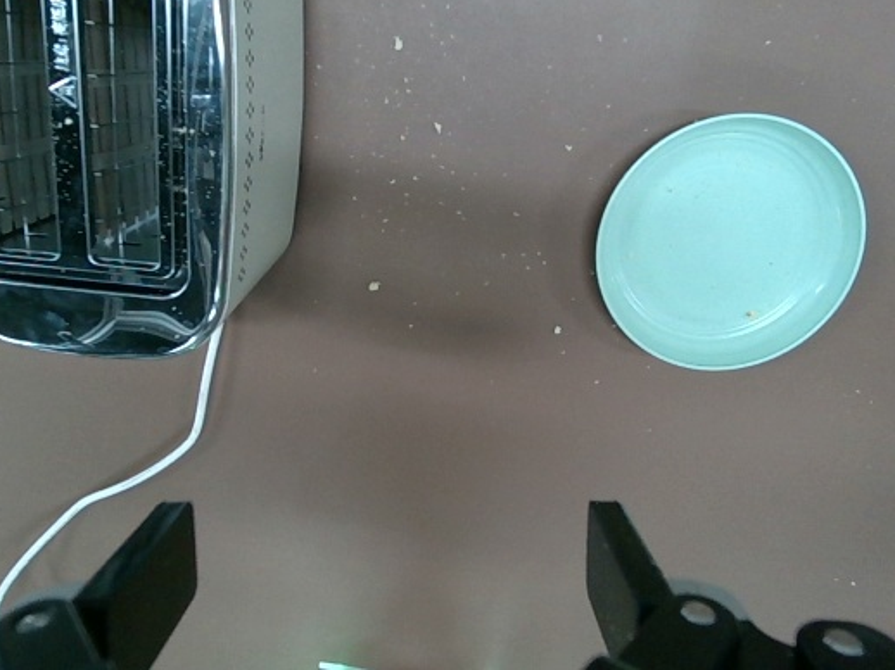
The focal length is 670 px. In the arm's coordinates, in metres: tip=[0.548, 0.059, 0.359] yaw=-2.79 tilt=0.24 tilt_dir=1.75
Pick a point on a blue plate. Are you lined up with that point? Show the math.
Blue plate: pixel (731, 246)
Going straight down, the gripper lands at: (440, 192)
Error right in the picture ≈ 0.222 m
Error up in the picture ≈ -0.044 m
Picture right, in the arm's axes = (cos(yaw), sin(yaw)) = (cos(-2.79), sin(-2.79)) = (-0.939, -0.344)
Picture up, in the arm's axes = (-sin(yaw), cos(yaw)) = (0.344, -0.939)
Move = error right × picture right + error up × picture up = 0.222 × (-0.939, -0.344) + (-0.044) × (0.344, -0.939) = (-0.224, -0.035) m
New position = tip + move = (0.548, 0.059) + (-0.224, -0.035) = (0.324, 0.024) m
Length of the move = √((-0.224)² + (-0.035)²) = 0.227 m
Lined up (within 0.02 m)? 0.227 ≥ 0.02, so no
